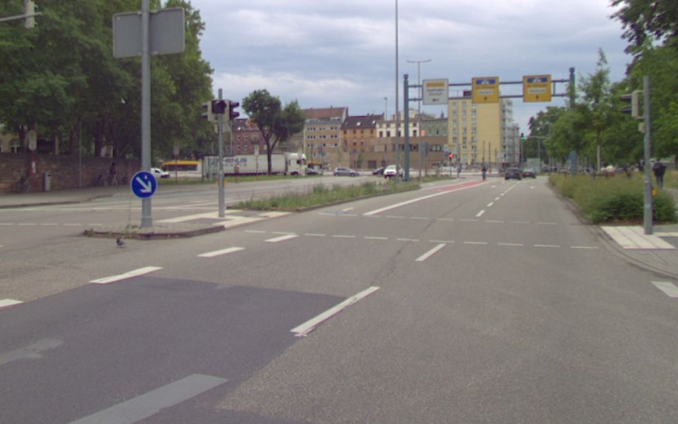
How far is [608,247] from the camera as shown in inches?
571

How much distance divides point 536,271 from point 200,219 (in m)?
9.49

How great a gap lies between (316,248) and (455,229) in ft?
18.6

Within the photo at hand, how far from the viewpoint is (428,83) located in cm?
5190

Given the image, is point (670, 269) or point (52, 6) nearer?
point (670, 269)

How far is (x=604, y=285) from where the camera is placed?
1008cm

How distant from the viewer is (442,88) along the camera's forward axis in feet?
170

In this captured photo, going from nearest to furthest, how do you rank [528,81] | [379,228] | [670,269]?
[670,269] < [379,228] < [528,81]

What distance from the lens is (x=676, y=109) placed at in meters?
72.7

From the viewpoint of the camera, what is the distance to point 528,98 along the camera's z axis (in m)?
50.9

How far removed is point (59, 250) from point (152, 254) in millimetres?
1593

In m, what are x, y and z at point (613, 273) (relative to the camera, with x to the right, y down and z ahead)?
(3.79, 0.81, 11.13)

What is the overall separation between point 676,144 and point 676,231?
2485 inches

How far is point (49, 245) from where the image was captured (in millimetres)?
11948

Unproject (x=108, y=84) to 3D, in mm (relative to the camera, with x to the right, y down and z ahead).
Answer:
(-13689, -7328, 42127)

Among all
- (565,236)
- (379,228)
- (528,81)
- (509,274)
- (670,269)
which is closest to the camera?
(509,274)

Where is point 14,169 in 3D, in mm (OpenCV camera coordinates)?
(-18243, -2227, 39450)

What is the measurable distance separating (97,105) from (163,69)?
8.26 metres

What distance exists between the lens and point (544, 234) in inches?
655

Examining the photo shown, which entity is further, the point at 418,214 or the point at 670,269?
the point at 418,214

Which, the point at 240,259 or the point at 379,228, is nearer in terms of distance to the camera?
the point at 240,259

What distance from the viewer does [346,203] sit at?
26.9m

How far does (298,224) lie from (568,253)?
655 cm
